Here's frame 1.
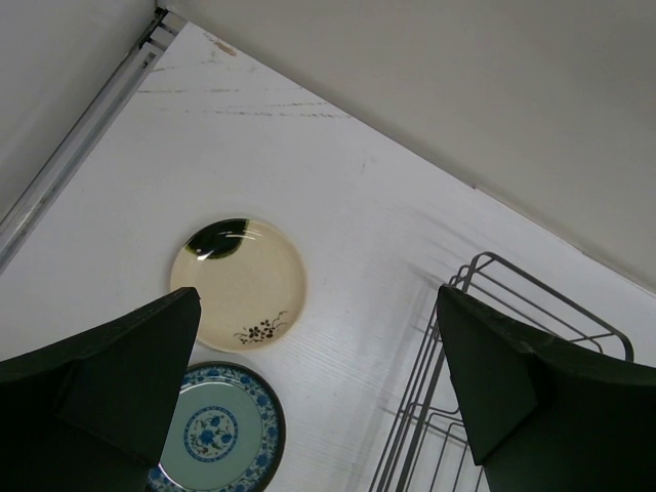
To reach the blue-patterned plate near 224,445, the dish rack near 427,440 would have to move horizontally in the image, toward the left.
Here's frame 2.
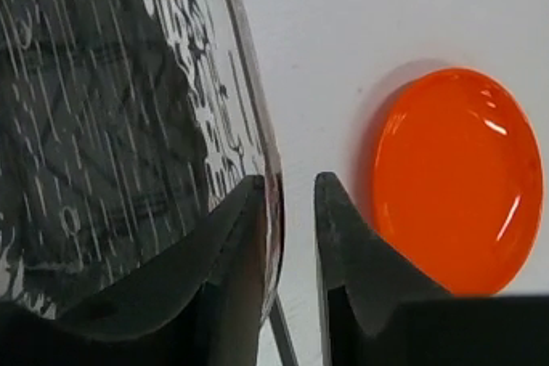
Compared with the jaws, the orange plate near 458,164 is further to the right in the image.
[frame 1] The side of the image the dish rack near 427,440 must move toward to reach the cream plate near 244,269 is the left.
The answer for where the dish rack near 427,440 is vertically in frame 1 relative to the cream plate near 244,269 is down.
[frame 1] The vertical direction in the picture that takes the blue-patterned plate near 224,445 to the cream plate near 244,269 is up.
